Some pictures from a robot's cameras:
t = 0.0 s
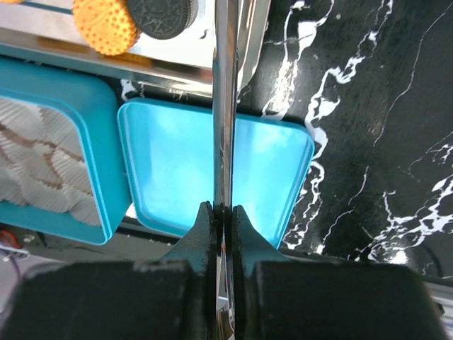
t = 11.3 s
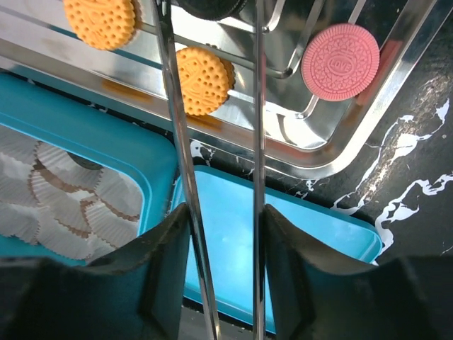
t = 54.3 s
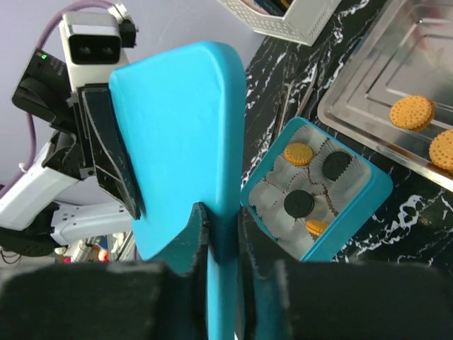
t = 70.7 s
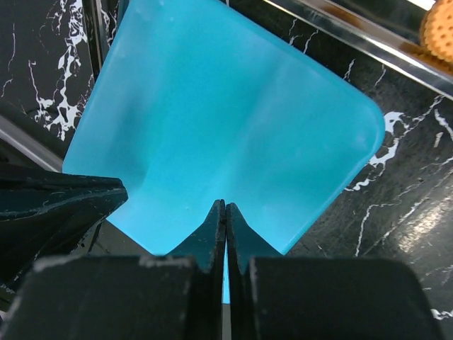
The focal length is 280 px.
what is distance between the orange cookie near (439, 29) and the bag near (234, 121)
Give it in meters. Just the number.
0.142
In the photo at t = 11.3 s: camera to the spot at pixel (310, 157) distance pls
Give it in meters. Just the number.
0.210
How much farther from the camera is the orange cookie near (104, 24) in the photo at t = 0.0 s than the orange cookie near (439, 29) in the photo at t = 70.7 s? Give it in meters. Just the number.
0.034
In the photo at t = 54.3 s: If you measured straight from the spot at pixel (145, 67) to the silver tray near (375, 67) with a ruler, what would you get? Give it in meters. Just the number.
0.399
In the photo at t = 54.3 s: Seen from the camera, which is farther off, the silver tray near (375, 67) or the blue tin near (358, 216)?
silver tray
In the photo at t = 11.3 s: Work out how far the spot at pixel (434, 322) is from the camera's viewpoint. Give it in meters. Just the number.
0.029
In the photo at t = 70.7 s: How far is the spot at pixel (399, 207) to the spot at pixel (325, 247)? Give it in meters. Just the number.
0.071
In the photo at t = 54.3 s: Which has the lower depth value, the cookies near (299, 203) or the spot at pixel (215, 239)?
spot at pixel (215, 239)
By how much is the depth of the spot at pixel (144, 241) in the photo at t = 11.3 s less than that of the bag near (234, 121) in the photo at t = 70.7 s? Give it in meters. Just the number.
0.087
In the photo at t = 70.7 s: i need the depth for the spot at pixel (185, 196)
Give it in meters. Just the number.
0.203
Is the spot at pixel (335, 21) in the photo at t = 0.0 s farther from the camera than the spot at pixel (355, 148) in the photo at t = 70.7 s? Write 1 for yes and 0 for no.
1
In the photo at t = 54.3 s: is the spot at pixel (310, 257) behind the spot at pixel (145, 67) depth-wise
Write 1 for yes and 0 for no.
1
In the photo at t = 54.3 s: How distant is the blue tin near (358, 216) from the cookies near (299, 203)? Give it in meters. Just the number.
0.092
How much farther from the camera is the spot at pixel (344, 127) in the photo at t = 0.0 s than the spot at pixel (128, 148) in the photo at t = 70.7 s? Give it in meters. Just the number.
0.034
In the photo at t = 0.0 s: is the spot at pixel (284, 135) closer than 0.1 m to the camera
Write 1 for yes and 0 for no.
0
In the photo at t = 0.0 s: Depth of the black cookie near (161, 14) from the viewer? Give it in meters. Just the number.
0.195
